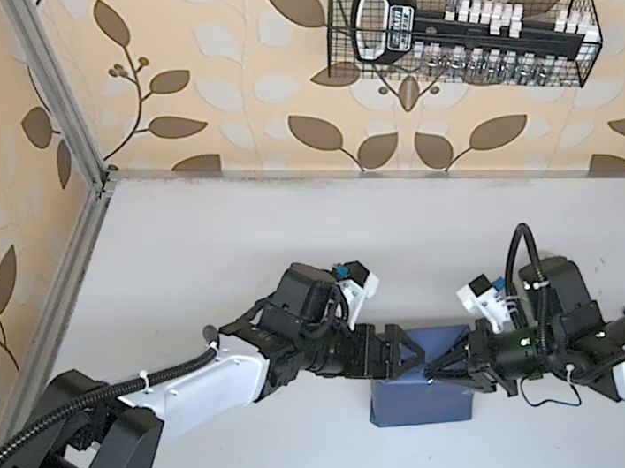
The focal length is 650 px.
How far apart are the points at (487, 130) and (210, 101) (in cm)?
49.7
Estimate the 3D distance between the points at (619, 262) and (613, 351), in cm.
50.4
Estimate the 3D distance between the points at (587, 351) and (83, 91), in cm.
93.4
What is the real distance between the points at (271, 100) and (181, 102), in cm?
15.8
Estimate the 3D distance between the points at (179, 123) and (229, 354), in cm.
67.2
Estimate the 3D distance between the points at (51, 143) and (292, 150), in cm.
41.7
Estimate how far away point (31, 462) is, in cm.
47.0
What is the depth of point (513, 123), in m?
1.173
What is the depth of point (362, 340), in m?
0.794
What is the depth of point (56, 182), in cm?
115.5
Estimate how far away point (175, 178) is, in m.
1.236
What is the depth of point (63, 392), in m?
0.482
